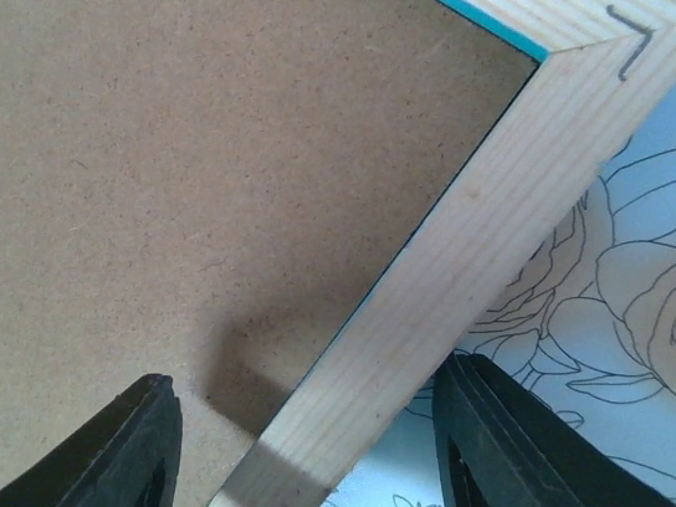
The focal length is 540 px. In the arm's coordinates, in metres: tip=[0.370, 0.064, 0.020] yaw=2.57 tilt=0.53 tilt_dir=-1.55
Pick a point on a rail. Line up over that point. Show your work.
Rail: at (510, 159)
Where the gripper would land: (303, 403)
Offset right in the image ≈ 0.034 m
Offset up in the image ≈ 0.041 m
Image right, in the arm's axes = (cos(yaw), sin(yaw)) = (cos(2.57), sin(2.57)) = (-0.841, 0.541)
Image up, in the arm's axes = (-sin(yaw), cos(yaw)) = (-0.541, -0.841)
Move = offset right × image right + offset up × image up = 0.034 × (-0.841, 0.541) + 0.041 × (-0.541, -0.841) = (-0.051, -0.016) m
New position = tip + move = (0.370, 0.064) + (-0.051, -0.016) = (0.319, 0.048) m
Length of the move = √((-0.051)² + (-0.016)²) = 0.053 m
Already lined up (within 0.02 m)? 0.053 ≥ 0.02, so no
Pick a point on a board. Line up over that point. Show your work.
Board: at (75, 134)
Where the gripper would land: (303, 403)
Offset right in the image ≈ -0.057 m
Offset up in the image ≈ 0.052 m
Image right, in the arm's axes = (cos(yaw), sin(yaw)) = (cos(2.57), sin(2.57)) = (-0.841, 0.541)
Image up, in the arm's axes = (-sin(yaw), cos(yaw)) = (-0.541, -0.841)
Move = offset right × image right + offset up × image up = -0.057 × (-0.841, 0.541) + 0.052 × (-0.541, -0.841) = (0.020, -0.075) m
New position = tip + move = (0.370, 0.064) + (0.020, -0.075) = (0.390, -0.011) m
Length of the move = √(0.020² + (-0.075)²) = 0.078 m
Already lined up (within 0.02 m)? 0.078 ≥ 0.02, so no
